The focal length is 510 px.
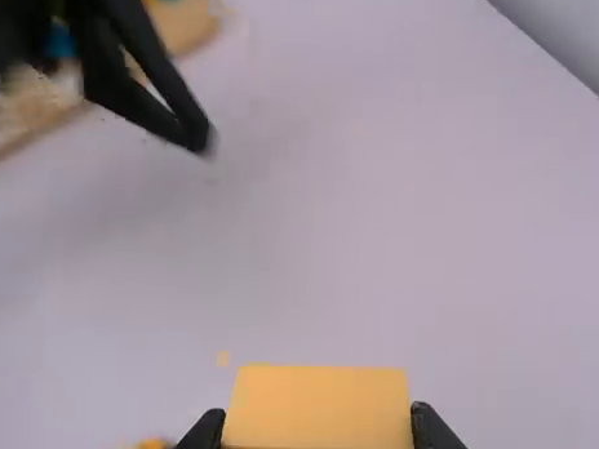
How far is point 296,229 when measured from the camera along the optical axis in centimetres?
38.7

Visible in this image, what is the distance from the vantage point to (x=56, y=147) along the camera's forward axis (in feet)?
1.531

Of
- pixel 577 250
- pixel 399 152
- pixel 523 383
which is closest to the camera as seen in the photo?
pixel 523 383

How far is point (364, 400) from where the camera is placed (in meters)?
0.088

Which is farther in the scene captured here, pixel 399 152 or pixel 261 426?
pixel 399 152

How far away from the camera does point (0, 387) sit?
373mm

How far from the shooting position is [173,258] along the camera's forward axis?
395 mm

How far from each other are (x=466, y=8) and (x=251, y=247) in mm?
288

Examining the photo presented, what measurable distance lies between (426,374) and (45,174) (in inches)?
14.31

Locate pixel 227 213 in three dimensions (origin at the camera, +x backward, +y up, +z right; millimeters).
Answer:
(-404, 8, -56)

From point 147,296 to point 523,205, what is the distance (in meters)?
0.286

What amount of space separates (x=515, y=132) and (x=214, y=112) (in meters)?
0.250

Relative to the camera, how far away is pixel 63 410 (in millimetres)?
356

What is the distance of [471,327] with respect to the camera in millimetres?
331

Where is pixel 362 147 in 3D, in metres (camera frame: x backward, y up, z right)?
(-0.409, 0.061, 0.050)

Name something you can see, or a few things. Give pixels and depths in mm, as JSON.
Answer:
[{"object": "studded yellow block", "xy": [318, 412], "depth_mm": 85}]

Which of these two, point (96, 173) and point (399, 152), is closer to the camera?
point (399, 152)

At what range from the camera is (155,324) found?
0.373 m
